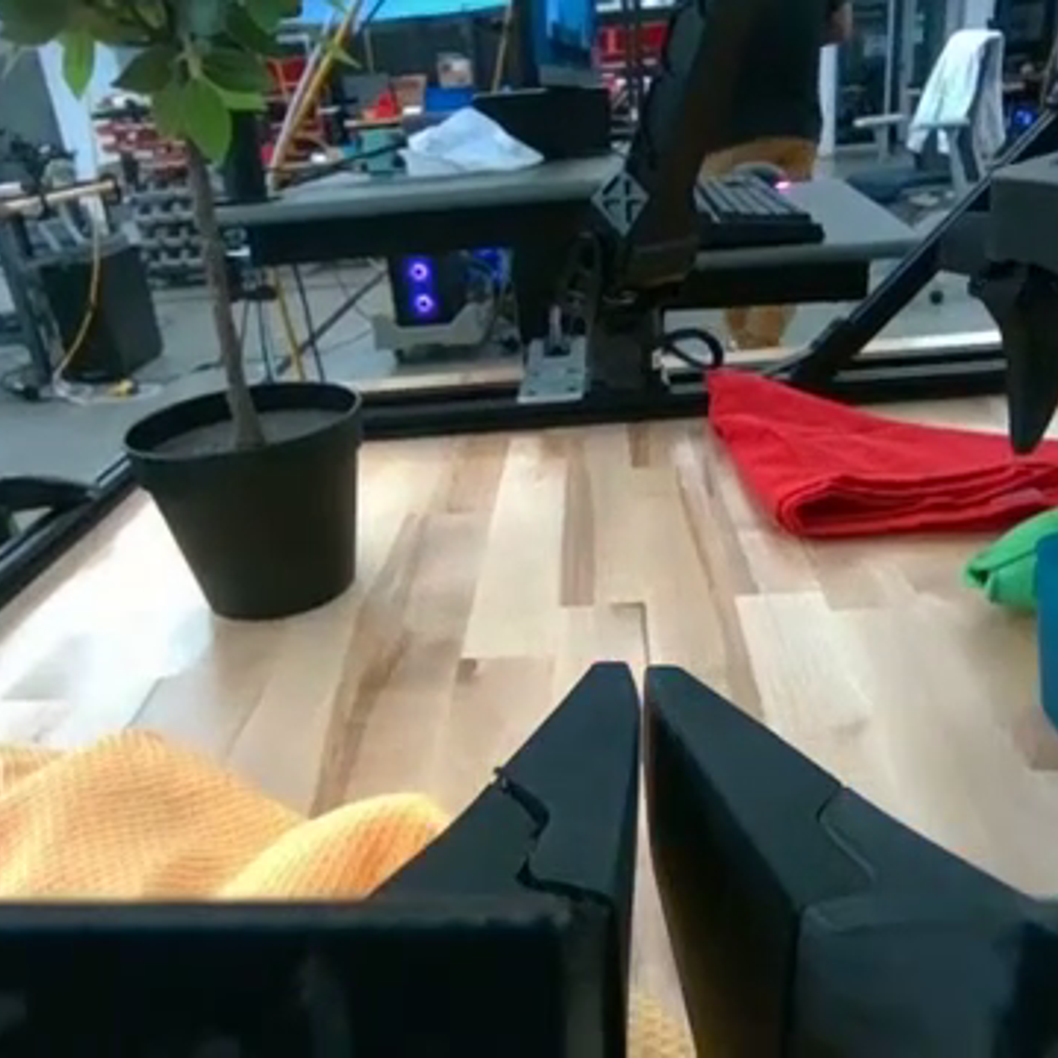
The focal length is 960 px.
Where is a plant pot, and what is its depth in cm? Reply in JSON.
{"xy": [260, 501], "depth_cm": 46.9}
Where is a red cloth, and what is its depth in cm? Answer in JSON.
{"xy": [853, 471], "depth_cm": 57.4}
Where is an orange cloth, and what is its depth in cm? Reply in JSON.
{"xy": [110, 821], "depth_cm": 31.9}
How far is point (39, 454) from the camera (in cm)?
320.8
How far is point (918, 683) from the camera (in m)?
0.397
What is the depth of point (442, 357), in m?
3.435
